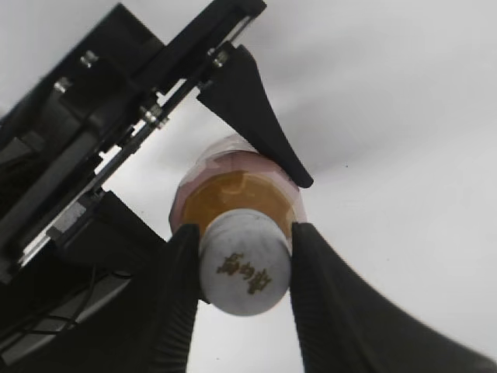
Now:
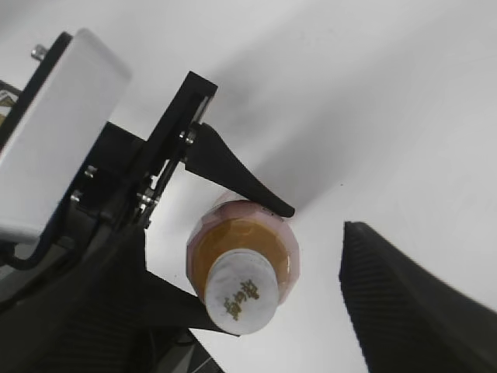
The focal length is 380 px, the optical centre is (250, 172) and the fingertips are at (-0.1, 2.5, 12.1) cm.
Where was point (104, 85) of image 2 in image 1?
out of view
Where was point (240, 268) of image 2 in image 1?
[253, 234]
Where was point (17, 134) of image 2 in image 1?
out of view
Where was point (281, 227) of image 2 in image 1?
[296, 197]
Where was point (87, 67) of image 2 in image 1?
out of view
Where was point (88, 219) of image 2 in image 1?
[71, 120]
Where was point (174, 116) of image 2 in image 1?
[205, 27]
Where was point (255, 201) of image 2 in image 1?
[271, 159]
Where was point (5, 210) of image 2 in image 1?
out of view
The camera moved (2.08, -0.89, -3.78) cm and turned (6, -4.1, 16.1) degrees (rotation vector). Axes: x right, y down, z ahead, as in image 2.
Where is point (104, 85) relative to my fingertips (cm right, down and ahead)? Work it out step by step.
Same point in image 1: out of view, so can't triangulate
Estimated depth ≈ 12.9 cm
Right of the camera = (x - centre x) * depth / focal length = (104 - 250) * 12.9 / 380 = -5.0 cm
Down from the camera = (y - centre y) * depth / focal length = (85 - 172) * 12.9 / 380 = -3.0 cm
Offset = (right, down, depth) - fingertips = (-5.0, -3.0, 12.9) - (-0.1, 2.5, 12.1) = (-4.9, -5.5, 0.8) cm
Between the fingers? no
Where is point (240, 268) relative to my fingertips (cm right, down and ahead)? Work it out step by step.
Same point in image 1: (253, 234)
Lens distortion: small
With the camera's turn undone = (253, 234) rotated by (-6, 4.1, -16.1) degrees = (304, 268)
Shift in x = 304 - 240 = 64 px
Pixels from centre = 304 - 250 = 54 px
Depth = (focal length * move right - pixels from centre * move ahead) / shift = (380 * 2.08 - 54 * (-3.78)) / 64 = (790.4 - (-204.12)) / 64 = 994.52 / 64 = 15.5 cm
Right of the camera = (x - centre x) * depth / focal length = (240 - 250) * 15.5 / 380 = -0.4 cm
Down from the camera = (y - centre y) * depth / focal length = (268 - 172) * 15.5 / 380 = 3.9 cm
Offset = (right, down, depth) - fingertips = (-0.4, 3.9, 15.5) - (-0.1, 2.5, 12.1) = (-0.3, 1.4, 3.4) cm
Between the fingers? no
